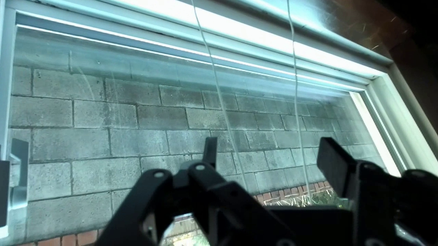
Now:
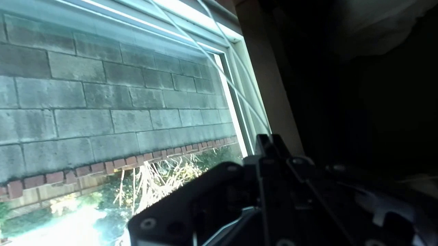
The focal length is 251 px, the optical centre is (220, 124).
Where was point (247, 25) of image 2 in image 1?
[407, 64]
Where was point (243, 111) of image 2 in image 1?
[395, 144]
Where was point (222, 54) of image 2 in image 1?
[361, 91]
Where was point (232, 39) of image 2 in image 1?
[371, 76]
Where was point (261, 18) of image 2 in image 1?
[420, 56]
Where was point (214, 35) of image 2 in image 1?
[355, 76]
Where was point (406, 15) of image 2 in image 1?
out of view
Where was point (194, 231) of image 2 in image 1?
on the gripper
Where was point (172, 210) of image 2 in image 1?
on the gripper
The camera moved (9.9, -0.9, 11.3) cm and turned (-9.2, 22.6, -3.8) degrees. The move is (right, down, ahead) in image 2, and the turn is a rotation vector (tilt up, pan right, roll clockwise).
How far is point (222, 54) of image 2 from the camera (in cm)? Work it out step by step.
In image 1: (361, 91)
Lens distortion: small
With the camera's turn undone = (361, 91) rotated by (9.2, -22.6, 3.8) degrees = (255, 61)
Parallax in x = 255 − 222 = 33 px
Pixels from centre = 255 − 220 = 35 px
Depth = (focal length × move right − pixels from centre × move ahead) ÷ parallax = (251 × 9.9 − 35 × 11.3) ÷ 33 = (2484.9 − 395.5) ÷ 33 = 2089.4 ÷ 33 = 63.3 cm
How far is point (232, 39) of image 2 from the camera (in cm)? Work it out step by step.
In image 1: (371, 76)
Lens distortion: small
With the camera's turn undone = (371, 76) rotated by (9.2, -22.6, 3.8) degrees = (264, 48)
Parallax in x = 264 − 232 = 32 px
Pixels from centre = 264 − 220 = 44 px
Depth = (focal length × move right − pixels from centre × move ahead) ÷ parallax = (251 × 9.9 − 44 × 11.3) ÷ 32 = (2484.9 − 497.2) ÷ 32 = 1987.7 ÷ 32 = 62.1 cm
